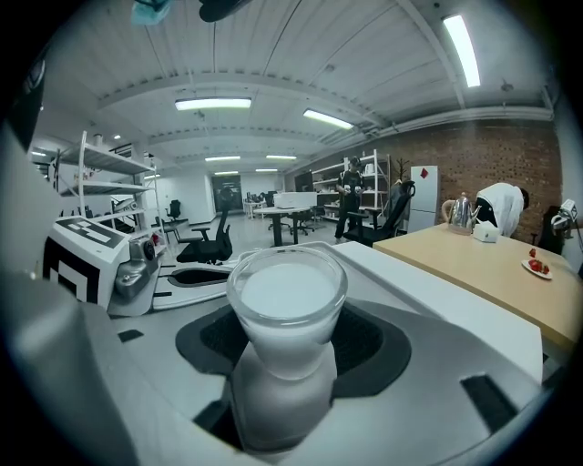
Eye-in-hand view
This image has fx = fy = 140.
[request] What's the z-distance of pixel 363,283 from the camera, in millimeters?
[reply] Maybe 237 millimeters.
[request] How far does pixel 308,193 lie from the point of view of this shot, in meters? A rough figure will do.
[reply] I'd estimate 2.21 meters.
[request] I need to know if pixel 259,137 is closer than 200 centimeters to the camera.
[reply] no
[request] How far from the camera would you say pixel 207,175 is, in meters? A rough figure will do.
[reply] It's 5.41 meters away.
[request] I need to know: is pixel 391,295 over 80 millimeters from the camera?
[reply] yes
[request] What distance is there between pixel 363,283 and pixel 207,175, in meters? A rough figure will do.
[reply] Somewhere around 7.02 meters.
